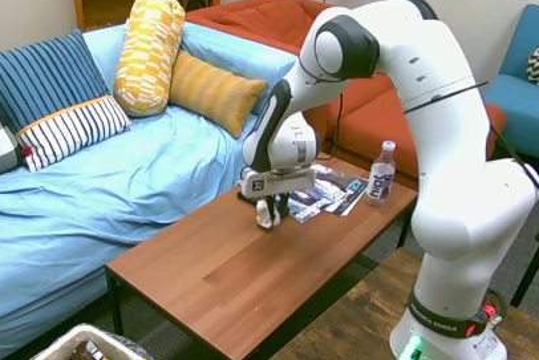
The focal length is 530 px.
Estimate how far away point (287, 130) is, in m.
1.211
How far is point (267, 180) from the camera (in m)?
1.365
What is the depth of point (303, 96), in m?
1.045
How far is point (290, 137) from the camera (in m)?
1.196
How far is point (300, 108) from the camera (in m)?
1.065
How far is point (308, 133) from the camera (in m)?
1.209
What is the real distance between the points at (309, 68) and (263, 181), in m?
0.407
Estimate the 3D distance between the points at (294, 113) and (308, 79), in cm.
8.0
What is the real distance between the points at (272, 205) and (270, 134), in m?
0.330
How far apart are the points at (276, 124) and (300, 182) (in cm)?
32.6
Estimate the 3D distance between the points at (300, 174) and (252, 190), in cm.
13.4
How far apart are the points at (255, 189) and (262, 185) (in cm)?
2.0
